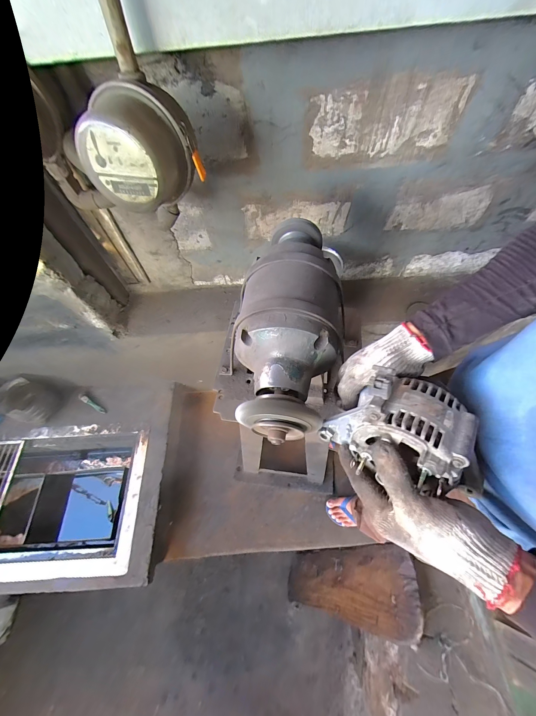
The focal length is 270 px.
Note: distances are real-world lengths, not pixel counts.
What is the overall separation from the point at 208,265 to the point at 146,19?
0.560 meters

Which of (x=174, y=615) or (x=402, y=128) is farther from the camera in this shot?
(x=174, y=615)

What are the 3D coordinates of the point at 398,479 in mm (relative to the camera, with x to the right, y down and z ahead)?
(123, 114, 255)

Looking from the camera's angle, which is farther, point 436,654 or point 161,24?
point 436,654

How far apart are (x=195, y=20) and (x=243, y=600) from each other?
7.619 feet

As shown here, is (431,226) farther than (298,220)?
Yes

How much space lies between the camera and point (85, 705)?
1.397 metres

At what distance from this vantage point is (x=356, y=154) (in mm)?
655

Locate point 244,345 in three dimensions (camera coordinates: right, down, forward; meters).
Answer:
(-0.035, -0.018, 0.394)

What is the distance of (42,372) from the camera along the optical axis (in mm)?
1193

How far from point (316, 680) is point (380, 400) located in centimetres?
204.8

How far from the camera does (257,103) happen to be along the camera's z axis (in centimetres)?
55.6

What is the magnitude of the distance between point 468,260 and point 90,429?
1665 millimetres

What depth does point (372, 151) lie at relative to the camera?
65.0cm

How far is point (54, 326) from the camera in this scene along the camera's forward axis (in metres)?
0.890

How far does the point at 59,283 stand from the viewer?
724mm

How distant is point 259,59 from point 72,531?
1711 mm

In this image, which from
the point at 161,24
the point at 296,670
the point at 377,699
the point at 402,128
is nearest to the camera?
the point at 161,24

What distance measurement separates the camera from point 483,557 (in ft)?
0.748

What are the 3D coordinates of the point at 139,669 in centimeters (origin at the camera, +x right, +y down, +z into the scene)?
(-69.4, 167.6, 145.9)

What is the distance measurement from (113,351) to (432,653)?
5.061 ft

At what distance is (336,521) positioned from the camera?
3.562 ft

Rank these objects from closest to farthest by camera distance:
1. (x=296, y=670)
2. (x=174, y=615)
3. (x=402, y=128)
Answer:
(x=402, y=128), (x=296, y=670), (x=174, y=615)
